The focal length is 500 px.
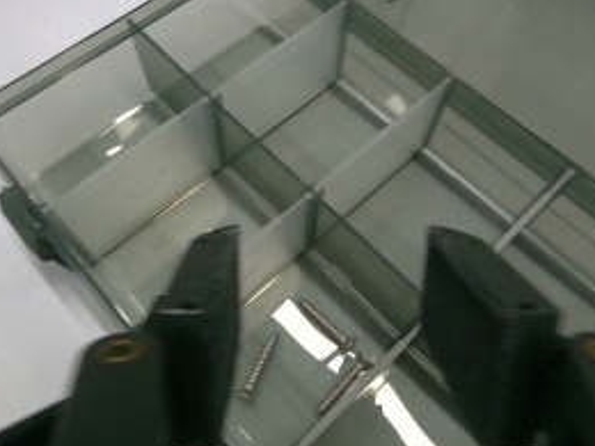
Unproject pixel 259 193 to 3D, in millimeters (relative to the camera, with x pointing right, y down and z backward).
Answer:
(-14, -11, -187)

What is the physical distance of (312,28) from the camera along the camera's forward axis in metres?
0.174

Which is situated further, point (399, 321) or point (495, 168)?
point (495, 168)

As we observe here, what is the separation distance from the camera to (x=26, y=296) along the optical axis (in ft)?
0.570

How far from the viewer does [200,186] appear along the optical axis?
191mm

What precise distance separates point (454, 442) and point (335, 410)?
0.043 m

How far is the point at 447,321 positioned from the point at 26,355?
0.471 feet

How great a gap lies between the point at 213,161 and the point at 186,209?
21 millimetres

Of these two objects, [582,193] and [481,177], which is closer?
[582,193]

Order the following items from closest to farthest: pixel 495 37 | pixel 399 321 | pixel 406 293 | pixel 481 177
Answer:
pixel 406 293
pixel 399 321
pixel 481 177
pixel 495 37

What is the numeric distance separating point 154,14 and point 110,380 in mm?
153

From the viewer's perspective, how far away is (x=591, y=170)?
0.195 metres

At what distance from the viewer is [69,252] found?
0.141 meters

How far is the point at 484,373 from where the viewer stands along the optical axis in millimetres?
76

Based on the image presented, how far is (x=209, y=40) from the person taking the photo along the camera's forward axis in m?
0.206

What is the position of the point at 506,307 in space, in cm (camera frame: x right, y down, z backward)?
(3.0, 1.2, -7.1)

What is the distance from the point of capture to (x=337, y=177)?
15.1 centimetres

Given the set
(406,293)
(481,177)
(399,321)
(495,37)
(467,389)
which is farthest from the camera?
(495,37)

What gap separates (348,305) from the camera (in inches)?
6.79

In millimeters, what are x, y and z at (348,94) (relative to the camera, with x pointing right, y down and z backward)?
(22, -54, -212)

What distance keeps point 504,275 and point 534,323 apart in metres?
0.012

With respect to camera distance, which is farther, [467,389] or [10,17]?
[10,17]

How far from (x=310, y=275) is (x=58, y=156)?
0.112 meters
